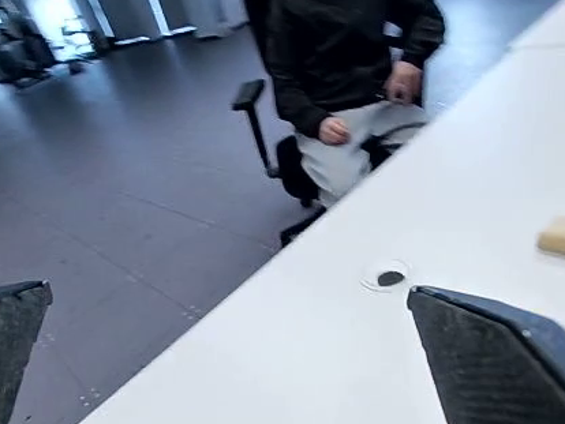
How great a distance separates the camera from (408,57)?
4.267 feet

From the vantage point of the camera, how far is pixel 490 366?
6.9 cm

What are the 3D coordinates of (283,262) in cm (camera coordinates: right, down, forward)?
(0.1, 6.4, 52.1)

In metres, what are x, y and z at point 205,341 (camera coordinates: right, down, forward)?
(-0.083, 0.140, 0.428)

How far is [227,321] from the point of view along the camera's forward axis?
0.45 meters

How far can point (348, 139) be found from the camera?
4.208ft

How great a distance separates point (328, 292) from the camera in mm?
461

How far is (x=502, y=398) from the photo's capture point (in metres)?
0.07

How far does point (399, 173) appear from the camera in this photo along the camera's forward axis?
0.65 meters

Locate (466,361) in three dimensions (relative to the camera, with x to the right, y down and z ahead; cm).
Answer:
(3.4, 2.8, 7.7)

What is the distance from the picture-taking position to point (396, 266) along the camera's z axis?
476 mm

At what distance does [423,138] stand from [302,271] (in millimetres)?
358

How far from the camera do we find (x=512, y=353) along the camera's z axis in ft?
0.21
